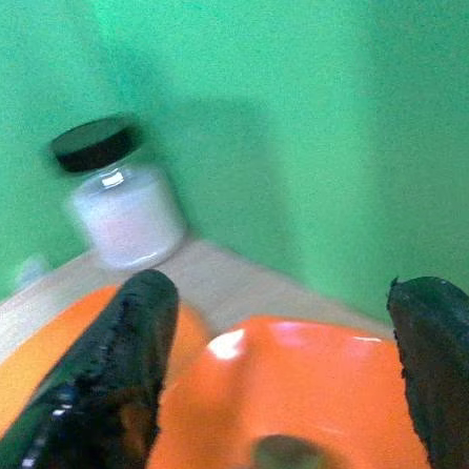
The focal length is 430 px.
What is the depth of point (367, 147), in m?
0.267
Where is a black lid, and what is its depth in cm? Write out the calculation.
Location: (93, 146)
Edges: (58, 159), (136, 128)
Span in the image = sqrt((136 - 58)^2 + (159 - 128)^2) = 84 px
Physical span ≈ 8.7 cm
Depth = focal length * physical span / span in the image = 430 * 8.7 / 84 = 44.5 cm
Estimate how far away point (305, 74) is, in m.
0.269
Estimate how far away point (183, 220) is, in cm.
53.5
